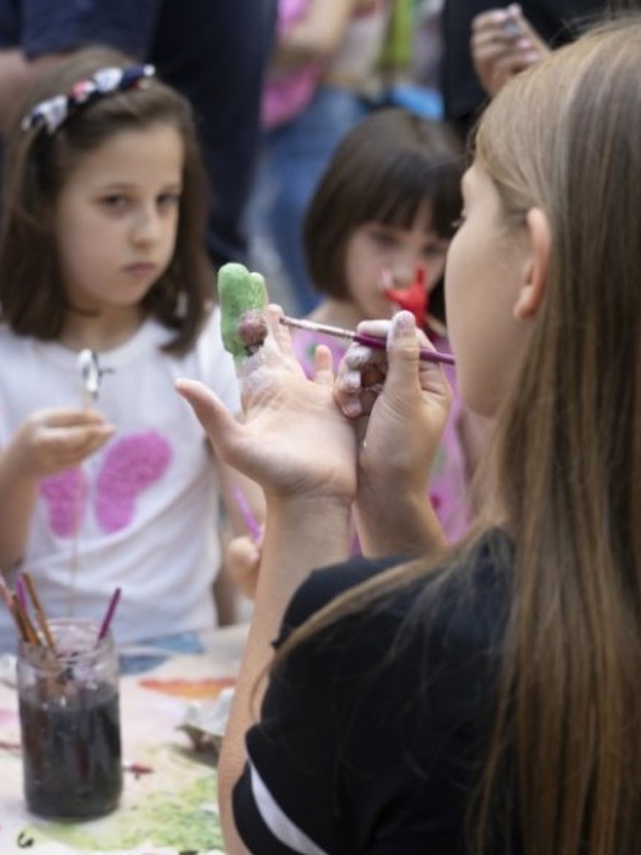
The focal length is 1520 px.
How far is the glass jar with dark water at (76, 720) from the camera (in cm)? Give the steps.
Opposite edges: (66, 618), (74, 821)
Actual size ≈ 22.2 cm
Size in pixels = √((74 − 66)² + (821 − 618)²) = 203 px
Distance from the camera = focal length × actual size ÷ size in pixels = 1520 × 22.2 ÷ 203 = 166.2 cm
